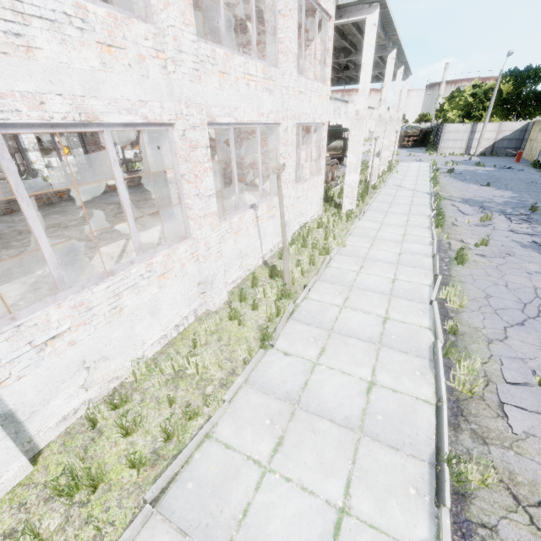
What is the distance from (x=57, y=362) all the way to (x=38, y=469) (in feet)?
4.57

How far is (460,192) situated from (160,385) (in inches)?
786

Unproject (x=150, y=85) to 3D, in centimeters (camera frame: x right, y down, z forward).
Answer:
(-189, -293, 429)

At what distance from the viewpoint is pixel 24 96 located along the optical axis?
2.99 metres

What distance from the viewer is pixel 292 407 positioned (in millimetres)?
4336

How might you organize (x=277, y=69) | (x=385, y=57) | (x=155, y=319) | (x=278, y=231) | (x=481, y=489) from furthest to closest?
1. (x=385, y=57)
2. (x=278, y=231)
3. (x=277, y=69)
4. (x=155, y=319)
5. (x=481, y=489)

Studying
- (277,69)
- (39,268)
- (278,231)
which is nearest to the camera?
(39,268)

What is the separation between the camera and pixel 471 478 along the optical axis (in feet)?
11.0

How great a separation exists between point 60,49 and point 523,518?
760cm

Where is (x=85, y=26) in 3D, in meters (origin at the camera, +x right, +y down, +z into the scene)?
(-2.30, -3.04, 3.37)

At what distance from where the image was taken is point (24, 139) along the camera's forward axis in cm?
2567

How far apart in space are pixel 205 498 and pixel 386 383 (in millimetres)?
3240

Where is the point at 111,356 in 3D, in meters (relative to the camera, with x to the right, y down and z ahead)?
(-2.71, 1.46, 4.59)

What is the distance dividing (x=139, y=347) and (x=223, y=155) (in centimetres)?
1253

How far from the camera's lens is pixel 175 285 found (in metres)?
5.62

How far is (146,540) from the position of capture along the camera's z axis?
117 inches

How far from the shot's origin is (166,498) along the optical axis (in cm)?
332

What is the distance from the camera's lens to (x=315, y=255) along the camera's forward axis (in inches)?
359

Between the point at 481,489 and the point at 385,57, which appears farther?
the point at 385,57

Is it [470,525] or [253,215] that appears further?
[253,215]

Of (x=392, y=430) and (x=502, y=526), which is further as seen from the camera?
(x=392, y=430)

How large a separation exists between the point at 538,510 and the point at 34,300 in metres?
8.12

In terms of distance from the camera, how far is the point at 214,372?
16.4ft
